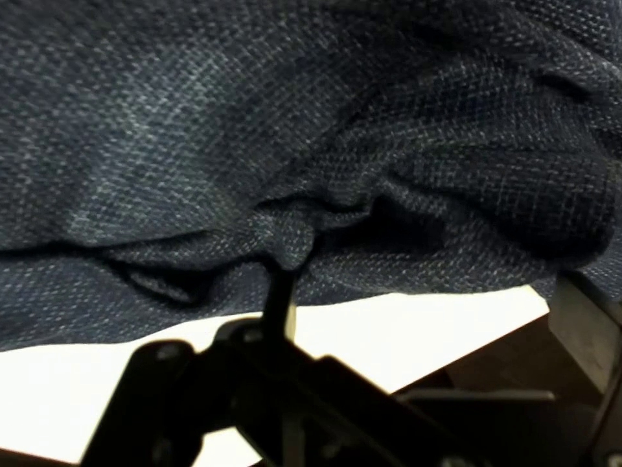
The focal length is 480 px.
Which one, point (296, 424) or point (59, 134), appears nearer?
point (296, 424)

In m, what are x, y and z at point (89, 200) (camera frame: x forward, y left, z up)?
(0.194, 0.088, 0.013)

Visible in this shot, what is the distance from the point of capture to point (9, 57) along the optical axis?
0.496 feet

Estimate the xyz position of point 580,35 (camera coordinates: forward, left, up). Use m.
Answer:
(0.179, -0.104, 0.076)

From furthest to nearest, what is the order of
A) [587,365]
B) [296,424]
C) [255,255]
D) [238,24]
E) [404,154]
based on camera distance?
[255,255] > [404,154] > [238,24] > [587,365] > [296,424]

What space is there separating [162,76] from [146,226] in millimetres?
67

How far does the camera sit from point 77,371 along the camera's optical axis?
342 mm

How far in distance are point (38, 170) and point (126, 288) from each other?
6.7 cm

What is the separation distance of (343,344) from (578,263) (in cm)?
21.3

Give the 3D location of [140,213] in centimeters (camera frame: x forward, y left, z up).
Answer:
(19.9, 7.0, 0.8)

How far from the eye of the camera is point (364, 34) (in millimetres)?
167

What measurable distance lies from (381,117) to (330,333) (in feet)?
0.66

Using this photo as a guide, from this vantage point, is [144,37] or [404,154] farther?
[404,154]

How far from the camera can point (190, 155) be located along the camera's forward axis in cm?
18.1

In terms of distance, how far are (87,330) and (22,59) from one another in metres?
0.14

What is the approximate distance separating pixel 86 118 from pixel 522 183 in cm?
15.7

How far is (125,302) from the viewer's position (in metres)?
0.23

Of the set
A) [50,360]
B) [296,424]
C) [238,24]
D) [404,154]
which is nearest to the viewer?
[296,424]

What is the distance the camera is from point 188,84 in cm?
16.7

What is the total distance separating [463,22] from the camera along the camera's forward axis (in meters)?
0.16

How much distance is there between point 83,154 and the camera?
0.586ft

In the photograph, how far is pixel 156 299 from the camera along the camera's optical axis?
0.23 m

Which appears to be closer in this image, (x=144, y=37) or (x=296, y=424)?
(x=296, y=424)
